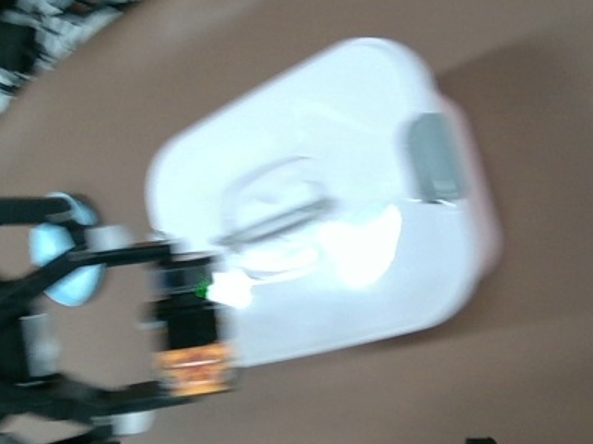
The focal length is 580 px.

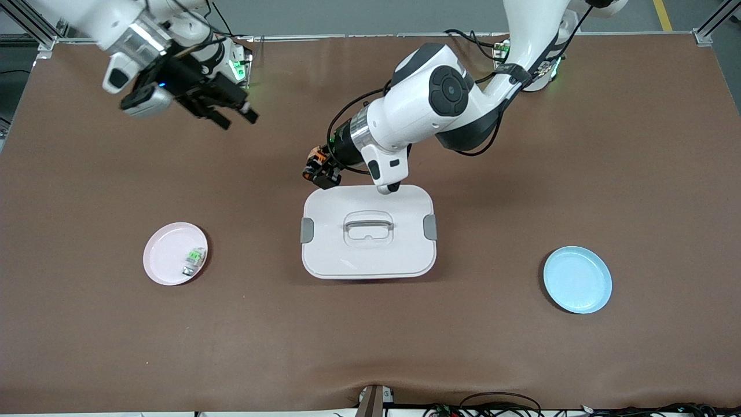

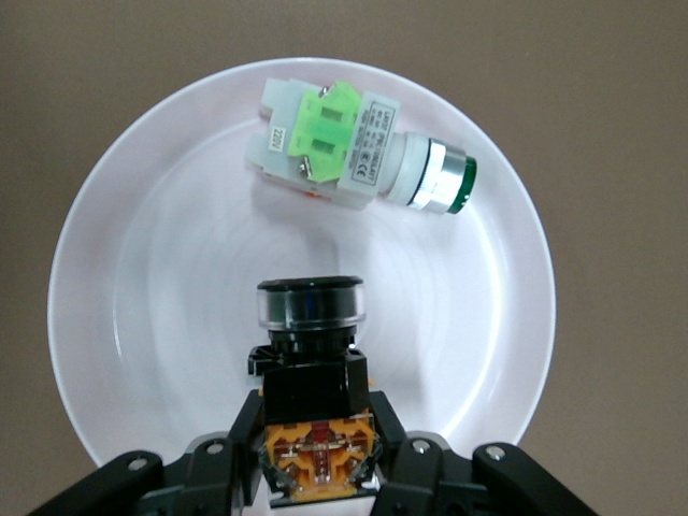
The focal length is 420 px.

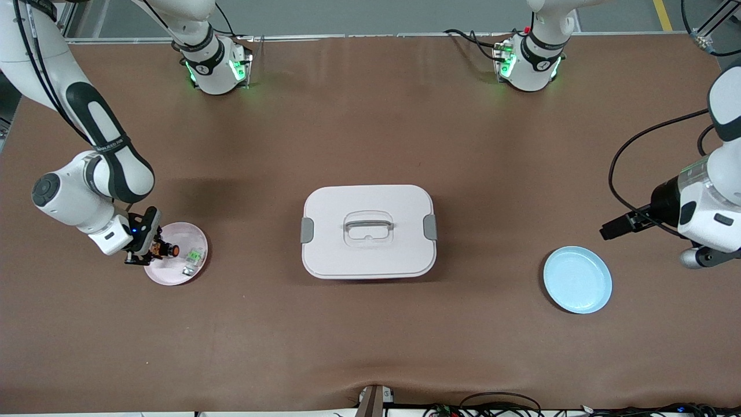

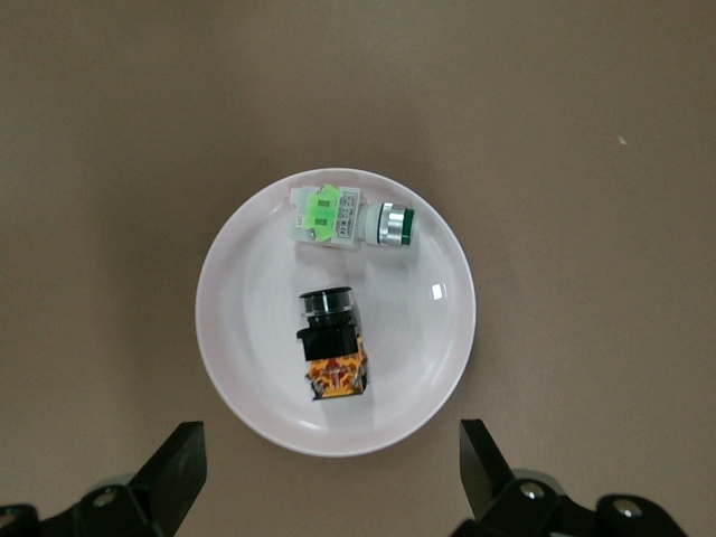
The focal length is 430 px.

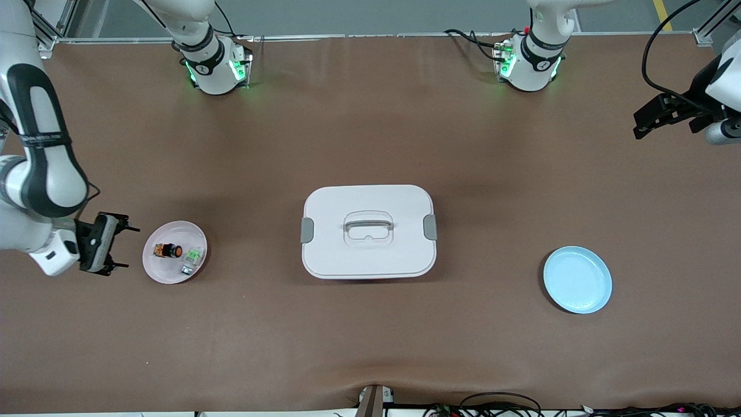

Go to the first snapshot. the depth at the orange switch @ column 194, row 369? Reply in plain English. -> Estimated at 30.0 centimeters.
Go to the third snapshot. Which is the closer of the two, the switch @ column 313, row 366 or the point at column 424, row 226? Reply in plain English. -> The switch @ column 313, row 366, I think.
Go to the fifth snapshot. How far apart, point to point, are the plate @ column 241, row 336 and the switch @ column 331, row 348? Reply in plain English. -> It comes to 7.5 centimeters.
